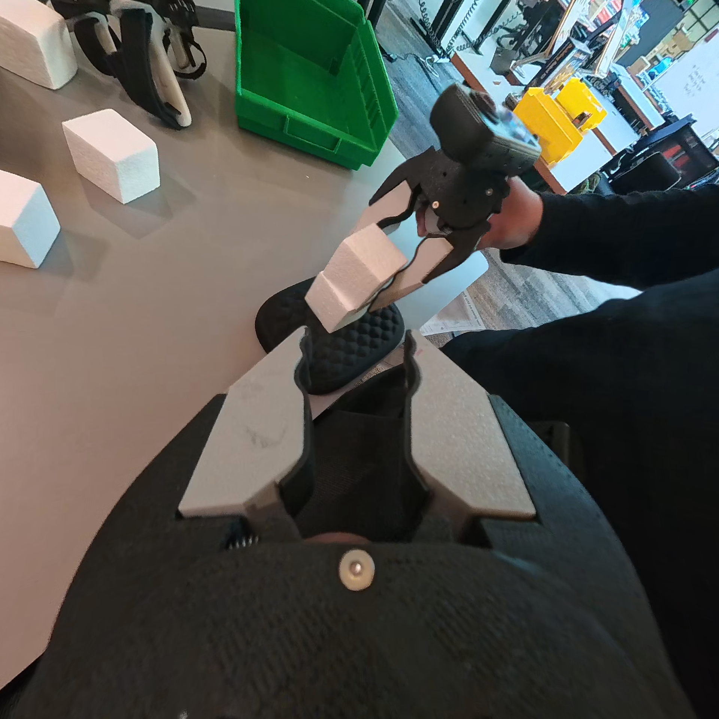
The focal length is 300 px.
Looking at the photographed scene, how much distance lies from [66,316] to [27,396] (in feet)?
0.222

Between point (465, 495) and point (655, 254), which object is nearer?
point (465, 495)

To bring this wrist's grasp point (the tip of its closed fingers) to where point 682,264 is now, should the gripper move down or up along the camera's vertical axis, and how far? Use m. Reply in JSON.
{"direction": "up", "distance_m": 0.078}

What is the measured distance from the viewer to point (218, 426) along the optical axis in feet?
0.267

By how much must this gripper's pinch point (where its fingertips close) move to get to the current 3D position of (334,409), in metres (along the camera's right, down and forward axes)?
(-0.027, 0.070, 0.181)

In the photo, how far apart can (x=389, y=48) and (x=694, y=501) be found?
3.862 m

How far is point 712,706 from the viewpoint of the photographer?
12.5 centimetres

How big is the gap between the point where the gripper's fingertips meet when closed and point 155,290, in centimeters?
24.1

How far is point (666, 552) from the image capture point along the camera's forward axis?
146mm

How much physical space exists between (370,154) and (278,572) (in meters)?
0.537

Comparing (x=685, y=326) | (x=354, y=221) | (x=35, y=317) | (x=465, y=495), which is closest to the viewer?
(x=465, y=495)

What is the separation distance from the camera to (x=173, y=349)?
27.5 centimetres

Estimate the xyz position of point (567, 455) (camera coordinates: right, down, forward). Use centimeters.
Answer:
(12.4, 5.7, 18.0)

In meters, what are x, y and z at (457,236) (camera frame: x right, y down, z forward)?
(0.086, -0.108, 0.265)

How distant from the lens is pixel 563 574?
53mm

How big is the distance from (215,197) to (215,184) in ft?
0.070

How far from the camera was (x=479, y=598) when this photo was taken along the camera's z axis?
1.83 inches

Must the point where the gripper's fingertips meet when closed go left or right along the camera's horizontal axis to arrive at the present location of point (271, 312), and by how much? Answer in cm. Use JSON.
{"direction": "left", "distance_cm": 9.2}

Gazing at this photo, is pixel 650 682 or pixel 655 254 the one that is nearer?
pixel 650 682

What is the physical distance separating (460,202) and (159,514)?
0.285 metres

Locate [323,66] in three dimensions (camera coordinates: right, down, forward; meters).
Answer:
(-0.068, -0.559, 0.576)

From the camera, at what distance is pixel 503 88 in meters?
1.404

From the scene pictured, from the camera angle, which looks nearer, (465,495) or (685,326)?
(465,495)

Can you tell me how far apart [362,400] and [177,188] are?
316 millimetres

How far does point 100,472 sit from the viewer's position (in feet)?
0.727

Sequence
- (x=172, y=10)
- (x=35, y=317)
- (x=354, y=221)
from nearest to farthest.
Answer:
(x=35, y=317) < (x=172, y=10) < (x=354, y=221)

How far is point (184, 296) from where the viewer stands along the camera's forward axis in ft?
0.976
